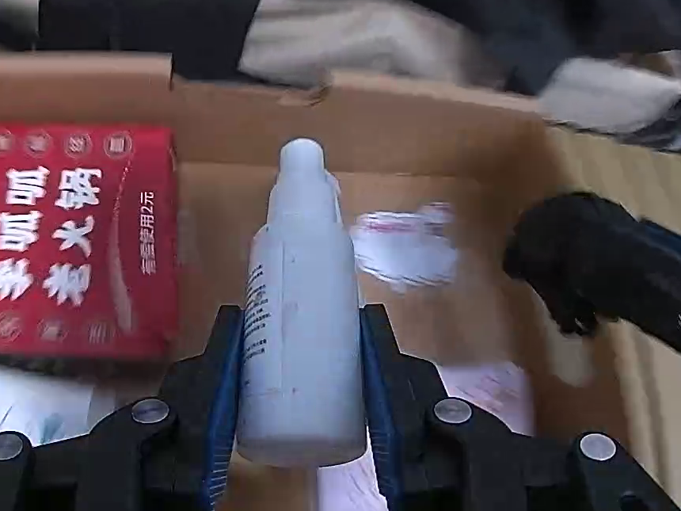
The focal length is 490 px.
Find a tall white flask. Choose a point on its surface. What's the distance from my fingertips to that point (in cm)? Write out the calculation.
Where the fingertips would meet: pixel (298, 323), depth ≈ 13.1 cm
Tall white flask: pixel (301, 414), depth ≈ 8.7 cm
Forward = object depth − fingertip depth = 8.7 − 13.1 = -4.4 cm
Right of the fingertips ≈ 0.1 cm
Down from the fingertips ≈ 0.7 cm
Total distance = √(forward² + right² + down²) = √((-4.4)² + 0.1² + 0.7²) = 4.5 cm
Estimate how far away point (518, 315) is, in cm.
23.7
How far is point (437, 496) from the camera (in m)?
0.061
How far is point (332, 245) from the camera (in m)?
0.118
